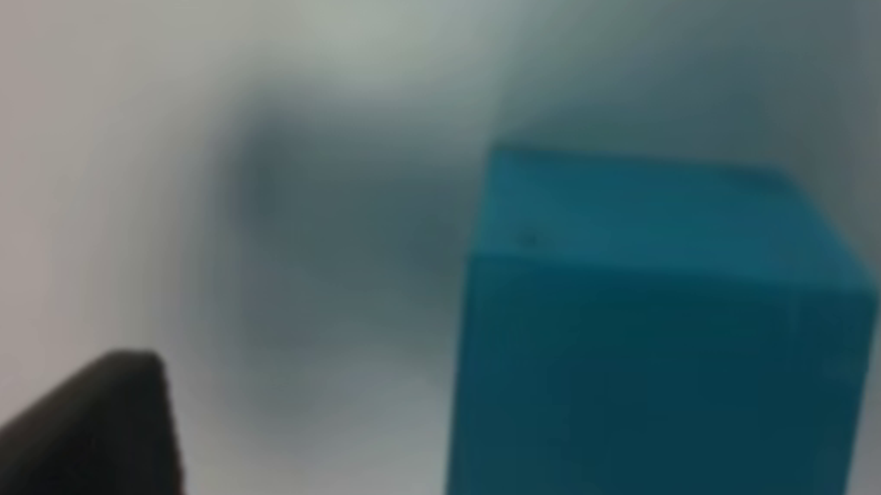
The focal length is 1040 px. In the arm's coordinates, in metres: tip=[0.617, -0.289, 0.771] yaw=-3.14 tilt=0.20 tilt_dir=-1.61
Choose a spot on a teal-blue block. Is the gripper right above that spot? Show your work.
Teal-blue block: pixel (656, 347)
Spot straight below the gripper: (573, 397)
Error right in the picture: about 0.007 m
Error up in the picture: about 0.013 m
Picture right, in the arm's axes = (cos(yaw), sin(yaw)) = (cos(-3.14), sin(-3.14)) = (-1.000, -0.002)
Picture up, in the arm's axes = (-sin(yaw), cos(yaw)) = (0.002, -1.000)
Move = error right * picture right + error up * picture up = 0.007 * (-1.000, -0.002) + 0.013 * (0.002, -1.000) = (-0.007, -0.013) m
Target = tip + move = (0.617, -0.289) + (-0.007, -0.013) = (0.610, -0.302) m
Length of the move = sqrt((-0.007)^2 + (-0.013)^2) = 0.015 m
Lined up (within 0.02 m)? 0.015 < 0.02, so yes
